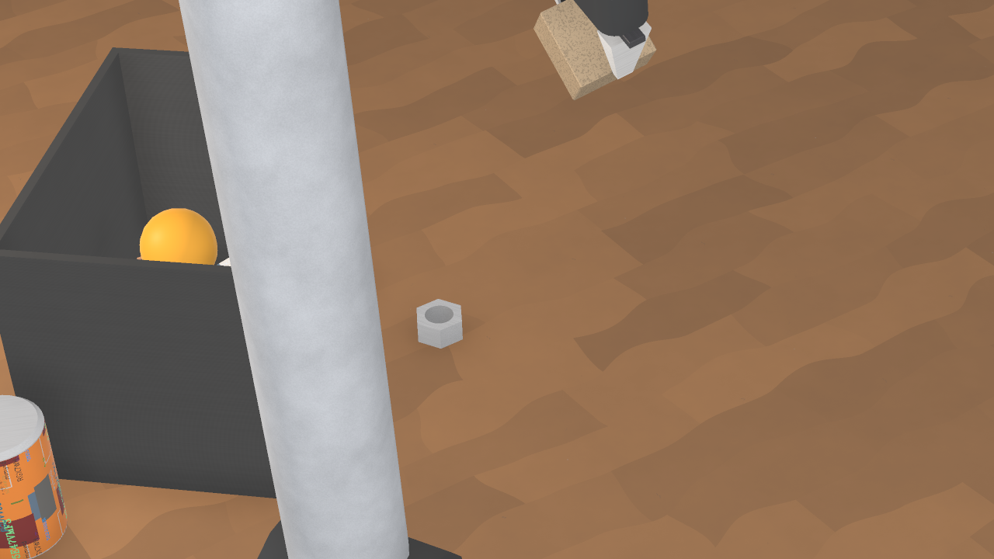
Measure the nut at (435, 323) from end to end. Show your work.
True size ≈ 3.8 cm
Edges: (417, 324), (461, 322)
Size in pixels = √((461 − 417)² + (324 − 322)²) = 44 px
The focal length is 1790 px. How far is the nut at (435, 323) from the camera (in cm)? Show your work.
Depth = focal length × true size ÷ size in pixels = 1790 × 3.8 ÷ 44 = 154.6 cm
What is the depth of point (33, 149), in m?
1.81
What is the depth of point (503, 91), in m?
1.88
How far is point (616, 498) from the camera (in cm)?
138.8
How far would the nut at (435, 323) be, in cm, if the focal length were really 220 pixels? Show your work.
Depth = focal length × true size ÷ size in pixels = 220 × 3.8 ÷ 44 = 19.0 cm
